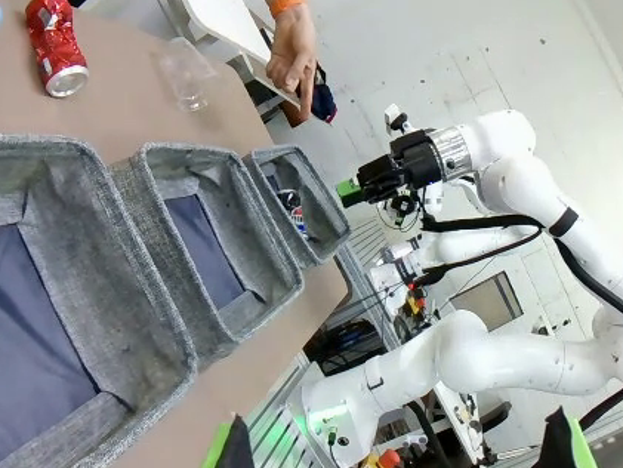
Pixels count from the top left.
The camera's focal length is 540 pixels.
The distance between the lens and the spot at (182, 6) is 49.6 in.
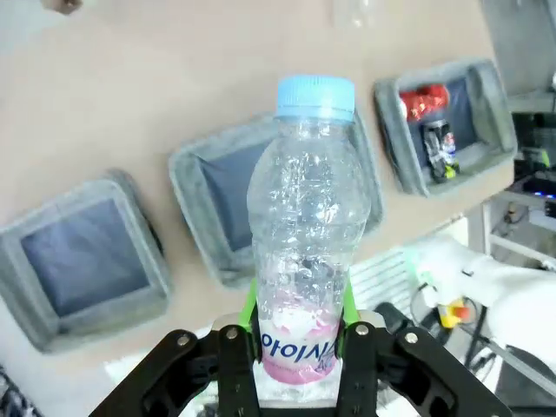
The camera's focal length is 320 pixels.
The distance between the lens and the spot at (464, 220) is 32.3 in.
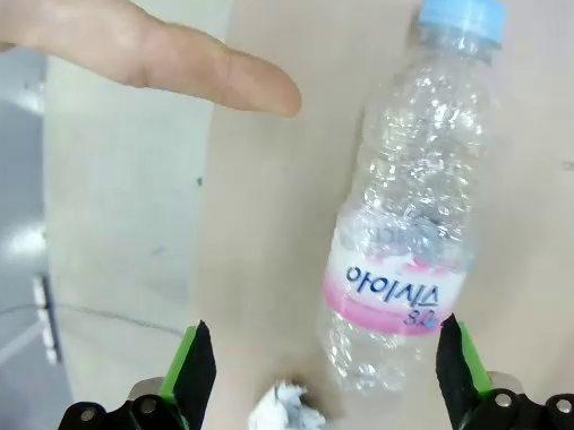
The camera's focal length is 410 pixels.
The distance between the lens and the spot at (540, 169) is 6.3 in.
